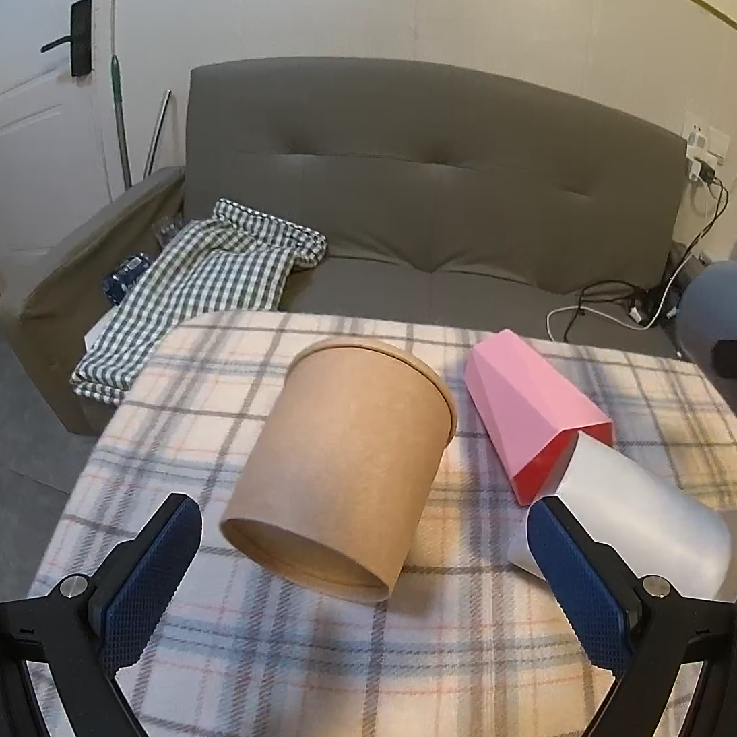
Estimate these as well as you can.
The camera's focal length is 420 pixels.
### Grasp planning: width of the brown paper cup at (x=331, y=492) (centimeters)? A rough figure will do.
7 cm

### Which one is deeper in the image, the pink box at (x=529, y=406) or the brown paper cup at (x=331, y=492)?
the pink box

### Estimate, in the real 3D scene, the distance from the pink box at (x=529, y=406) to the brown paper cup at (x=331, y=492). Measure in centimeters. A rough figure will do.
12 cm

